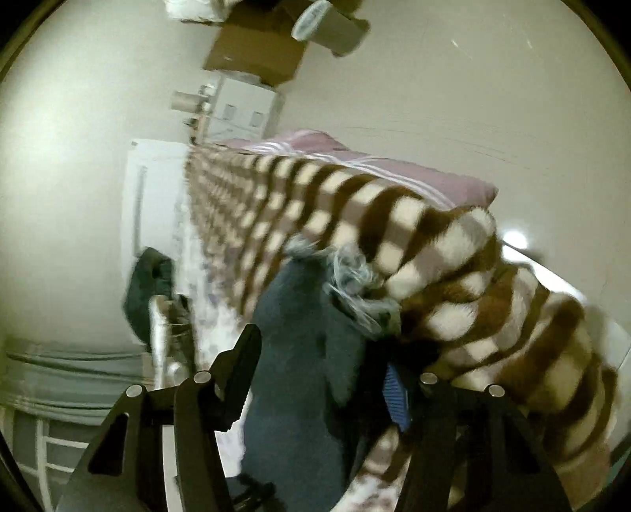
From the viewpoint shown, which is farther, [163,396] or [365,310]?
[365,310]

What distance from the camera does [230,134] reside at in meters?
1.29

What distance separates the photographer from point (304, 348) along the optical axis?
123mm

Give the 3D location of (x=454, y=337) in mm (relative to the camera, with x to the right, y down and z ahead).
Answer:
(57, 29, 82)

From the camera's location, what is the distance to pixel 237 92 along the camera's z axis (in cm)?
117.9

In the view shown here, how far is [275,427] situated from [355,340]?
0.289ft

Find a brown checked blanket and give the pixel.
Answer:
[394, 221]

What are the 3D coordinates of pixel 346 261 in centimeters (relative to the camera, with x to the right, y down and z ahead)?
(1.7, -0.2, 11.8)

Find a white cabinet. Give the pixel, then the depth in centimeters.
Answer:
(245, 110), 126.5 centimeters

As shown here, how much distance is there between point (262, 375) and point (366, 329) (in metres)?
0.08

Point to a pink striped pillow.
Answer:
(355, 154)

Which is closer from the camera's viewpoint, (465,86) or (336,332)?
(336,332)

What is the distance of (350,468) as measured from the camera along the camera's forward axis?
0.313 ft

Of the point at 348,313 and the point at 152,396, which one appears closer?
the point at 152,396

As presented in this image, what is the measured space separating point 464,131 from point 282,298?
0.63m

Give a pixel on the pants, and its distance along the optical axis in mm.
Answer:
(312, 315), 124 mm

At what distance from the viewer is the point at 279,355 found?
0.13 meters

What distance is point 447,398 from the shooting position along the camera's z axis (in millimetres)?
63

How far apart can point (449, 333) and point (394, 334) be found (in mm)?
25

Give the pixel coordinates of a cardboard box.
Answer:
(256, 55)

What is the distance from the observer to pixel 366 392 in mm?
98

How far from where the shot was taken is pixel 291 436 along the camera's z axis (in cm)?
11.9
